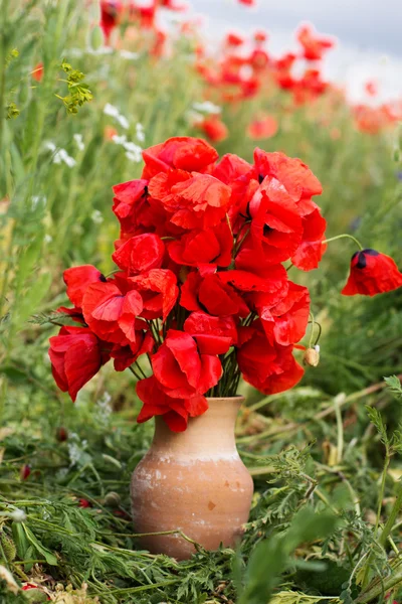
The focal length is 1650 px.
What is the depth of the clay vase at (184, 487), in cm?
179.1
